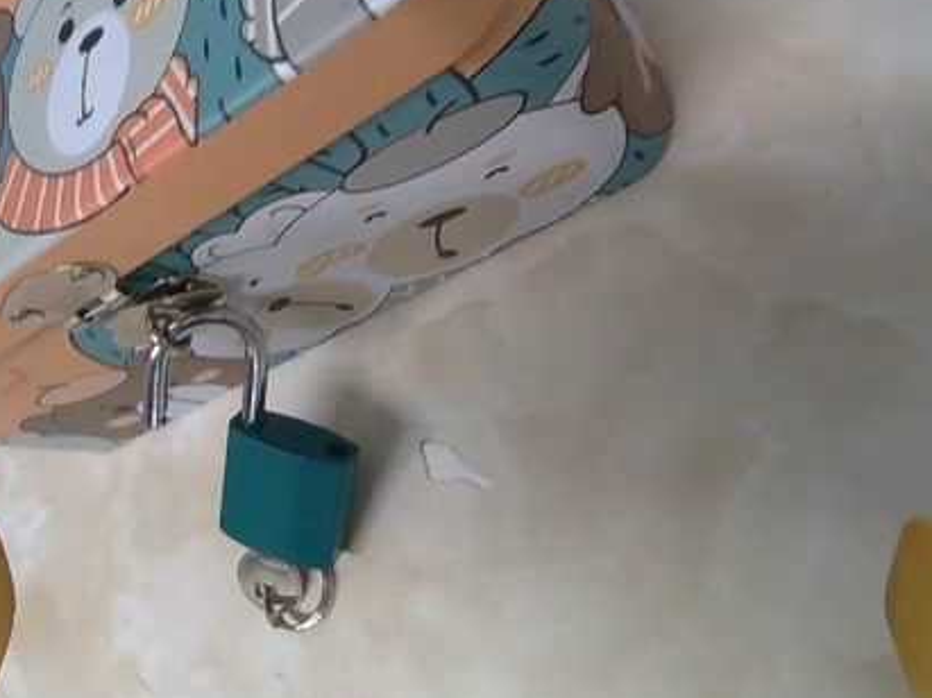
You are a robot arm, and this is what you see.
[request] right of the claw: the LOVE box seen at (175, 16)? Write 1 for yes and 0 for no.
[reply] 0
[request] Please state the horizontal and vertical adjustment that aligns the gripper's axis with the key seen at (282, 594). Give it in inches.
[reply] Left 1.3 inches, down 2.8 inches.
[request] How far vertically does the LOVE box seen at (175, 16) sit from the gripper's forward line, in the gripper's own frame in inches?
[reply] Up 1.8 inches.
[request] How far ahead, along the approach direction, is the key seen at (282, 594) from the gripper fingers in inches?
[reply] 2.3 inches.
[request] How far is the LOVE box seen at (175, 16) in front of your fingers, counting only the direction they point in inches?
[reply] 2.1 inches.
